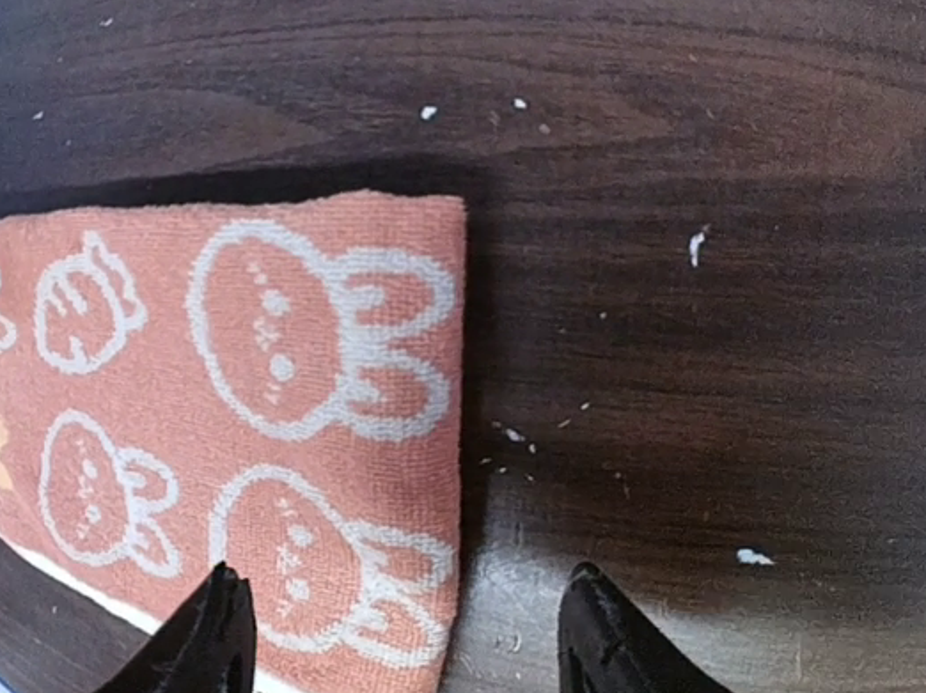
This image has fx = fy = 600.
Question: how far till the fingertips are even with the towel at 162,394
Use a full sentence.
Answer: The gripper's remaining advance to be level with the towel is 6.1 cm.

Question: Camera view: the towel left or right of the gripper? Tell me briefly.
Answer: The towel lies to the gripper's left.

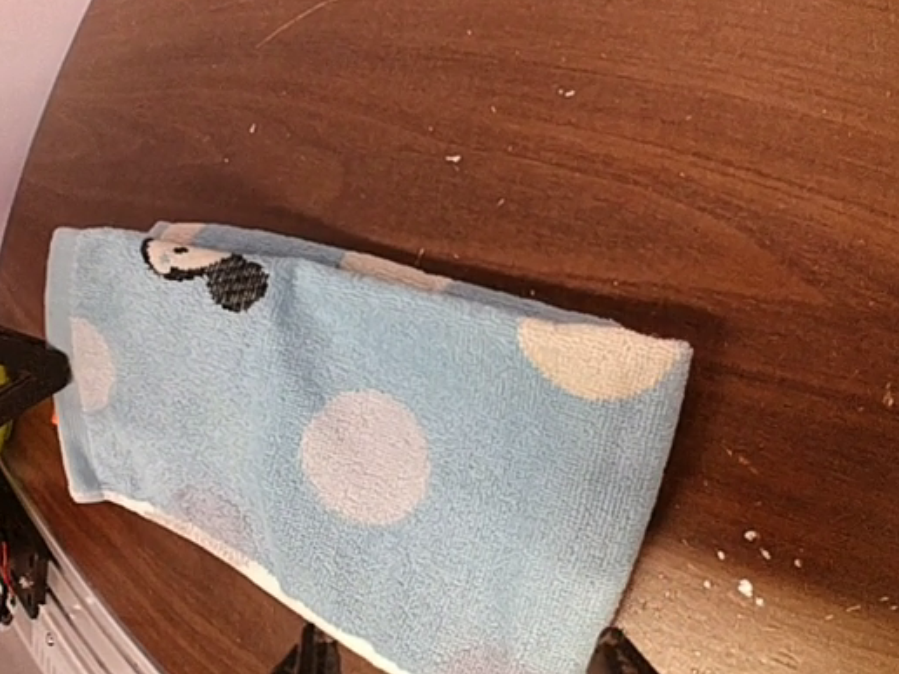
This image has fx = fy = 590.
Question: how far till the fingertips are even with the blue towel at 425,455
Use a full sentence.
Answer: The gripper's remaining advance to be level with the blue towel is 8.6 cm.

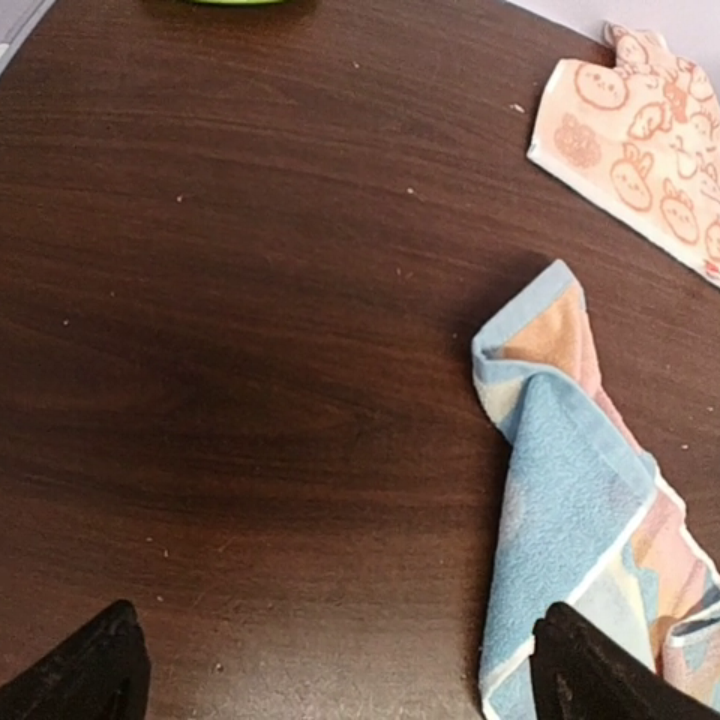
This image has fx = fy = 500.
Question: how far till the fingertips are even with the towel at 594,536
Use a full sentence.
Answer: The gripper's remaining advance to be level with the towel at 594,536 is 10.1 cm.

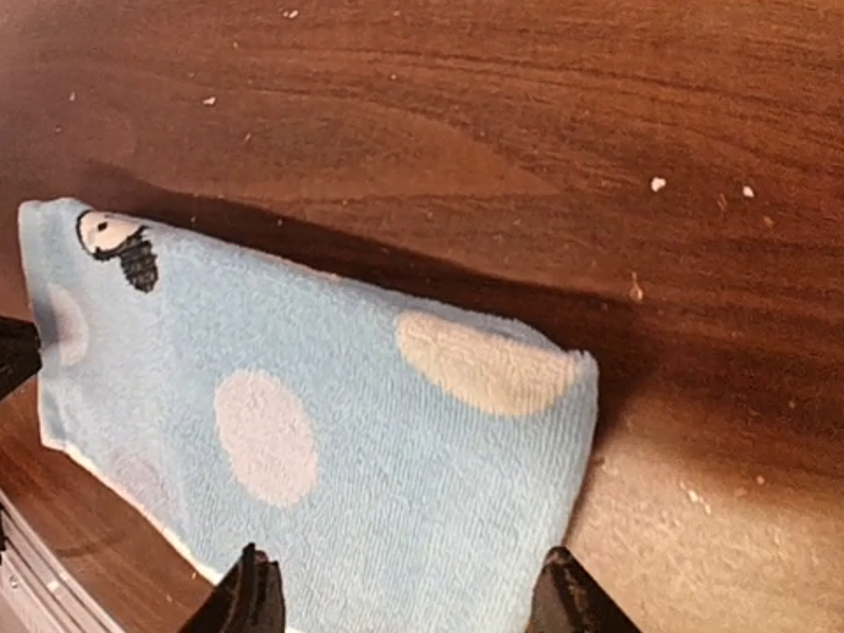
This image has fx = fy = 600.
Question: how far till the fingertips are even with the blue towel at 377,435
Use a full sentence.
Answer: The gripper's remaining advance to be level with the blue towel is 6.0 cm.

